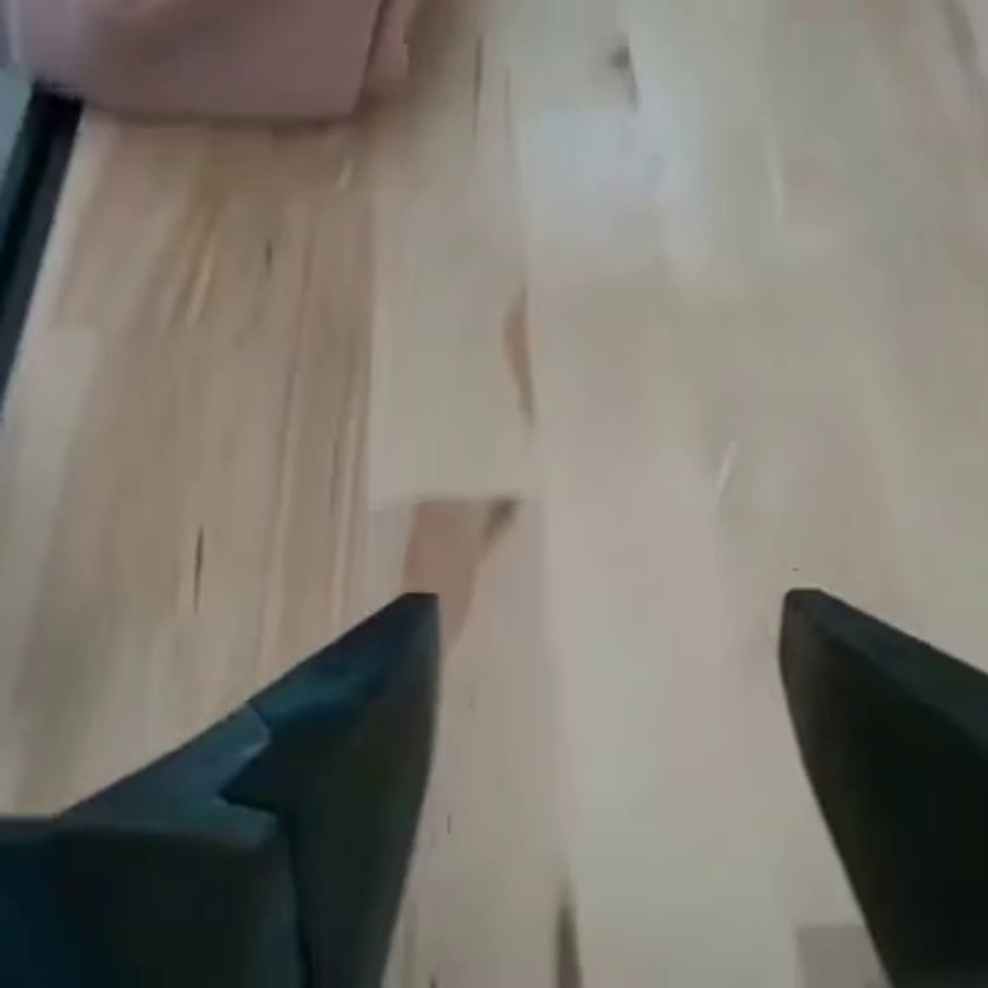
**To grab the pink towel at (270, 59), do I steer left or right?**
Left.

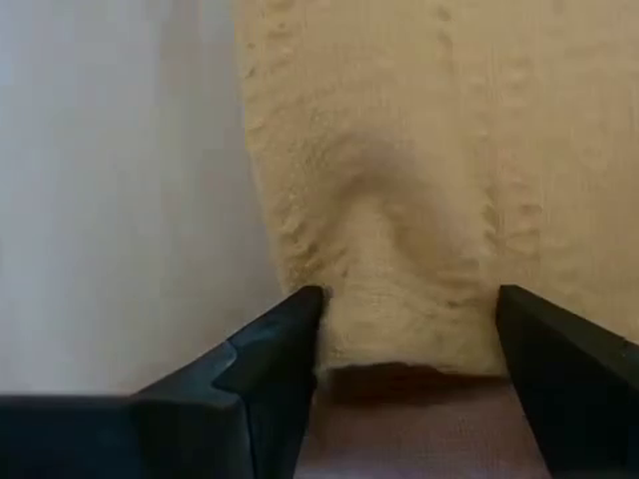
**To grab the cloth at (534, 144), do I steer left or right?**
Right.

